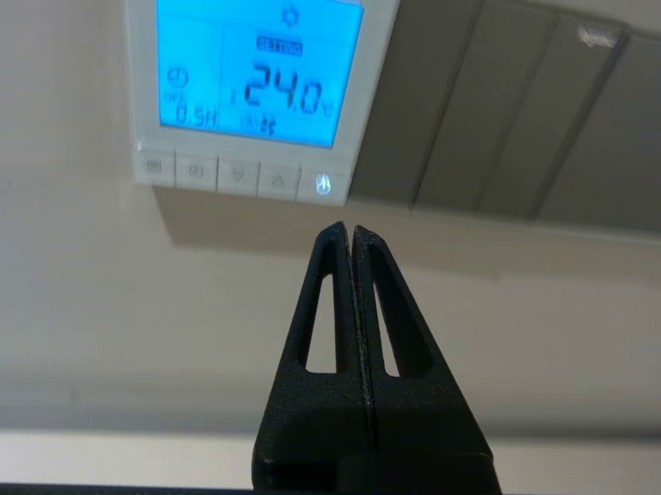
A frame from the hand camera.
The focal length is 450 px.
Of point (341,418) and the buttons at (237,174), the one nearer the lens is point (341,418).
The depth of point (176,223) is 20.1 centimetres.
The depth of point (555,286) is 25.6 centimetres.
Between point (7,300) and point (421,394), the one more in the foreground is point (421,394).
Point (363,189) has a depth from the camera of 18.6 centimetres.
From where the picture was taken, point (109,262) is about 21.0 centimetres away.
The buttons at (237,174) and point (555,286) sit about 19.0 centimetres from each other.
